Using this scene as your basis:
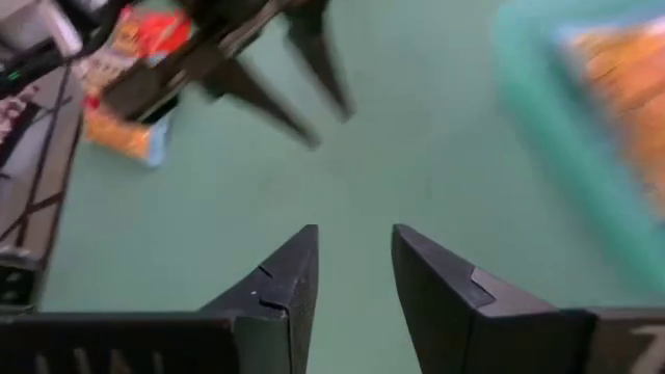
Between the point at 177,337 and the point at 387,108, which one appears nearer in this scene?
the point at 177,337

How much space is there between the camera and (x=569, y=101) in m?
0.224

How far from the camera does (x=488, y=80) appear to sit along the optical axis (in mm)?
271

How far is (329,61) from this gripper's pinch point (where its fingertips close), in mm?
136

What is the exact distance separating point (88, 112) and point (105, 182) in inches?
3.48

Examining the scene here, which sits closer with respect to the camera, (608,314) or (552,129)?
(608,314)

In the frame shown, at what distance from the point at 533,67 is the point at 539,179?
3.55 inches

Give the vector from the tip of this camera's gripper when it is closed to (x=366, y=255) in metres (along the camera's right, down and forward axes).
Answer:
(0.015, 0.030, 0.136)

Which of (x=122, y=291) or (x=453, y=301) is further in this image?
(x=122, y=291)

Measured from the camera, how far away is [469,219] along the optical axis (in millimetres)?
230

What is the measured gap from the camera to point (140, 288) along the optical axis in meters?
0.310

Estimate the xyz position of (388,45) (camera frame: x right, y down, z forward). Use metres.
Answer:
(0.055, -0.139, 0.331)

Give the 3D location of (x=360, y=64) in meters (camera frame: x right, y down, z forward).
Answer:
(0.028, -0.120, 0.333)

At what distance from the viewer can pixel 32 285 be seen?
344mm

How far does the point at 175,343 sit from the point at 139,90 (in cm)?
17.2

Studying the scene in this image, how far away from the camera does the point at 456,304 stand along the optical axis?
6.4 centimetres

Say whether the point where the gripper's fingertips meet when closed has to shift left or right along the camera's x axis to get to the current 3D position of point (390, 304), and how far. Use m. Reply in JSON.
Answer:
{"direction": "right", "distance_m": 0.028}

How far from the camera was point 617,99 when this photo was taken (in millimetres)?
194

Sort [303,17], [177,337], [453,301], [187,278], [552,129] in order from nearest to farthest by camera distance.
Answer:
[177,337] → [453,301] → [303,17] → [552,129] → [187,278]

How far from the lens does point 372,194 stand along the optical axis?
0.870ft

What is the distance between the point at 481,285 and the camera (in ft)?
0.220

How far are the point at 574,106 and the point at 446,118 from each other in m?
0.084

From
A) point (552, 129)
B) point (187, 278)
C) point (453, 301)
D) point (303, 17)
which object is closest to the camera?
point (453, 301)

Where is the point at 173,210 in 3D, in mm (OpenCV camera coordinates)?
(-158, 22, 339)

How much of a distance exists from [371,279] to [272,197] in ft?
0.379

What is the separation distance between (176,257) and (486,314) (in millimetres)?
308

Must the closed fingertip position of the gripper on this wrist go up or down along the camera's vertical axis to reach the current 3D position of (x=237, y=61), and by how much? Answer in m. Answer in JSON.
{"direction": "up", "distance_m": 0.087}
